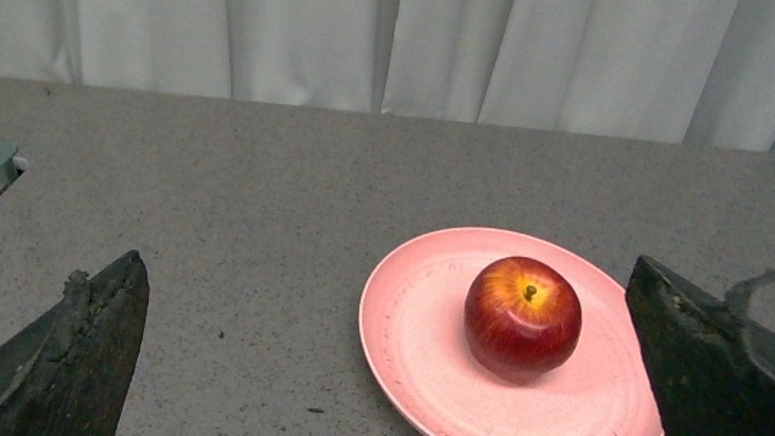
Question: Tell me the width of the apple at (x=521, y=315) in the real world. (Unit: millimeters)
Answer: Roughly 79 mm.

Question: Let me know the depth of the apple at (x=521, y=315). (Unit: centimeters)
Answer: Roughly 38 cm.

